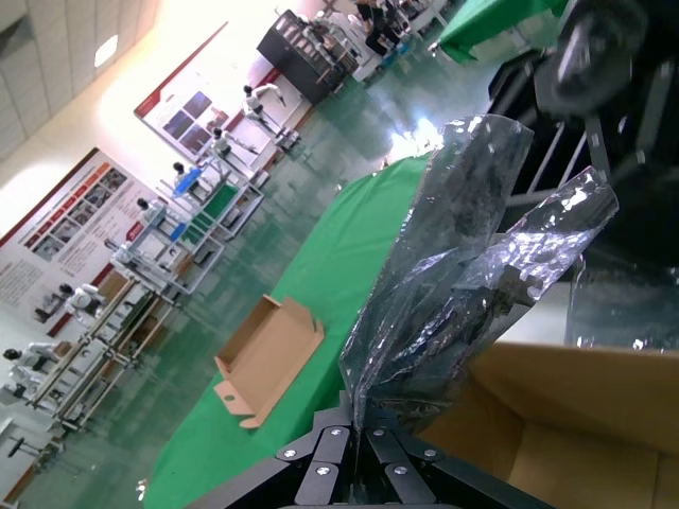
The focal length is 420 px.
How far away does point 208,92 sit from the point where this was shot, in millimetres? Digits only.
7620
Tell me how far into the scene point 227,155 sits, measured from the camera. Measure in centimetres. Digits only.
730.9
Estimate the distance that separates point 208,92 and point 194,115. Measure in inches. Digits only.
19.9
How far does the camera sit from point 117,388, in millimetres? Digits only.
6003
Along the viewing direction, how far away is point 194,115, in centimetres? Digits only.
751.7
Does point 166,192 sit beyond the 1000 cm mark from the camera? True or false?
false
